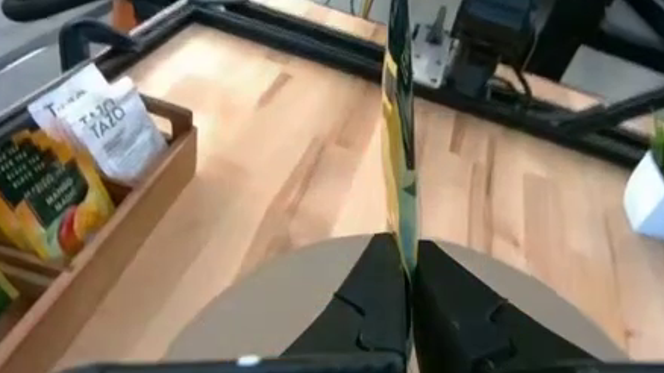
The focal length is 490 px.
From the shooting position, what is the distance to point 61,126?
13.44 inches

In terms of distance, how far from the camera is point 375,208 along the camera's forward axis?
455 mm

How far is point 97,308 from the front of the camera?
336 millimetres

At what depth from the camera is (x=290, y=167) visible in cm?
47.6

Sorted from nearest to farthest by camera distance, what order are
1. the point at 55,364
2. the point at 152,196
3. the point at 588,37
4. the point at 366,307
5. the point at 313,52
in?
the point at 366,307 → the point at 55,364 → the point at 152,196 → the point at 313,52 → the point at 588,37

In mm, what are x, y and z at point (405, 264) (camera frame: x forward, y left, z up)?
(92, -14, -15)

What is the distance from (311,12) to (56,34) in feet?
5.848

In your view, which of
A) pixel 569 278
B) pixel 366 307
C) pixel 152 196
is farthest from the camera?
pixel 569 278

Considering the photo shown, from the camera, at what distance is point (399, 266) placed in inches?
3.55

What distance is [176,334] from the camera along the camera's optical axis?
332 millimetres

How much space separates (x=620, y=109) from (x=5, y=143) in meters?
0.603

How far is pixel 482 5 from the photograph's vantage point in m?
0.534

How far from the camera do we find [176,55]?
1.900ft

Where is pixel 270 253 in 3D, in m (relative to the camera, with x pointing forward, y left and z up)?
(0.395, 0.048, -0.053)

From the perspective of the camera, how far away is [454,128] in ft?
1.920

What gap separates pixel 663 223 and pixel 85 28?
63.5 cm

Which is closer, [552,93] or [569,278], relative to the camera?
[569,278]

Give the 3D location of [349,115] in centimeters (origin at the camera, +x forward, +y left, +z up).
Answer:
(56.1, -2.1, 8.1)

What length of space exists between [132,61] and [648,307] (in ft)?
1.882

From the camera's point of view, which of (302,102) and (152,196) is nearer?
(152,196)

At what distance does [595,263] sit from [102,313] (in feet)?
1.385

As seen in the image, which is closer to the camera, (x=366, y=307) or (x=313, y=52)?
(x=366, y=307)

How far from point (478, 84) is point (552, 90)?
0.181m
